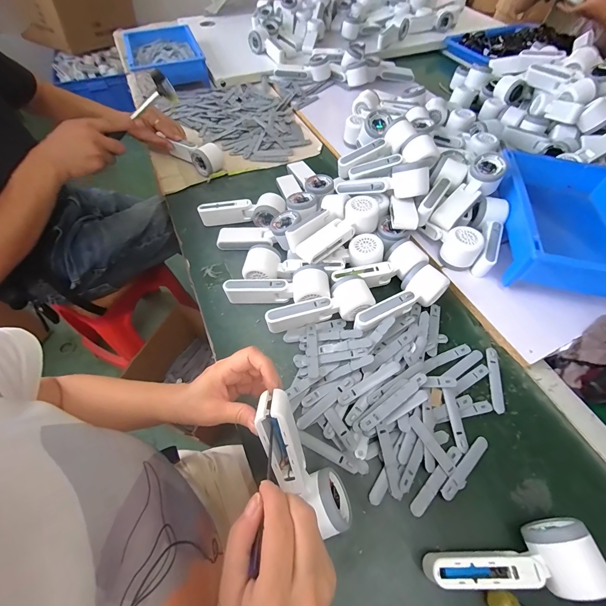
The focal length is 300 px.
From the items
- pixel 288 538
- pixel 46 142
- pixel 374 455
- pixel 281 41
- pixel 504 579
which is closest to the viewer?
pixel 288 538

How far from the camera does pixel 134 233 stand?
739 millimetres

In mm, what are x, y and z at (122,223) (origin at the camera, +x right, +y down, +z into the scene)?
(-453, -200, 758)

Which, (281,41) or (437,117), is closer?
(437,117)

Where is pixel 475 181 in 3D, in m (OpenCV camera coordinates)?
(0.313, -0.221, 0.548)

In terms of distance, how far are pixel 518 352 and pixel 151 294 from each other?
146.2 centimetres

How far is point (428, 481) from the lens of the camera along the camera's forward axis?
0.364m

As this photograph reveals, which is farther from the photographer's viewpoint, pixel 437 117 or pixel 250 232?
pixel 437 117

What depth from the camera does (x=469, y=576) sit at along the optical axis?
28.8 centimetres

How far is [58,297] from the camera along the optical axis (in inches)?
29.52

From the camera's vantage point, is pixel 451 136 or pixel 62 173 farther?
pixel 451 136

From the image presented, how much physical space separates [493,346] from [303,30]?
1.228 m

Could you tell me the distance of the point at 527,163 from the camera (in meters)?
0.612

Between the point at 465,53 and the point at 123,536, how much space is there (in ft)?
5.036

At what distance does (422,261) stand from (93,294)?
2.637 feet

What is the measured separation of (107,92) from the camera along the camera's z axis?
5.849 ft

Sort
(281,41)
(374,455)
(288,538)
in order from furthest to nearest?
(281,41)
(374,455)
(288,538)

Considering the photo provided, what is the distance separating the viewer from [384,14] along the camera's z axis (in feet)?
3.976

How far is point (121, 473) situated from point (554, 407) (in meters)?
0.516

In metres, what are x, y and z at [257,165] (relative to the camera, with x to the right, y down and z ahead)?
(-0.110, -0.334, 0.732)

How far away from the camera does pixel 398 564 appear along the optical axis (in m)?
0.321

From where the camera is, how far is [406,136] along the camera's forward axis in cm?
59.2

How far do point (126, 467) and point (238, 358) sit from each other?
12.5 centimetres
